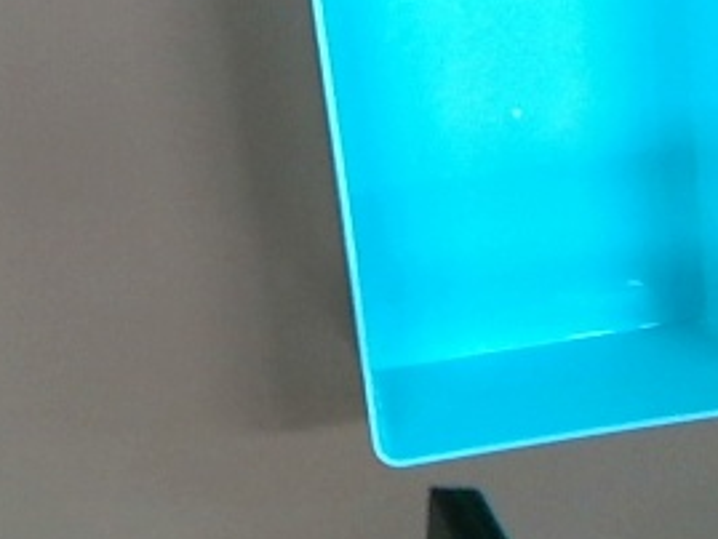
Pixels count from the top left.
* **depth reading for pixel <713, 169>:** 64.0 centimetres
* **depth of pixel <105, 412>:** 66.0 centimetres
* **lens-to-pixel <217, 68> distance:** 60.4 centimetres
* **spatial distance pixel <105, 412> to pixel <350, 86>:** 25.8 centimetres
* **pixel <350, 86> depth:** 61.6 centimetres
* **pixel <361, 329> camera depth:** 57.0 centimetres
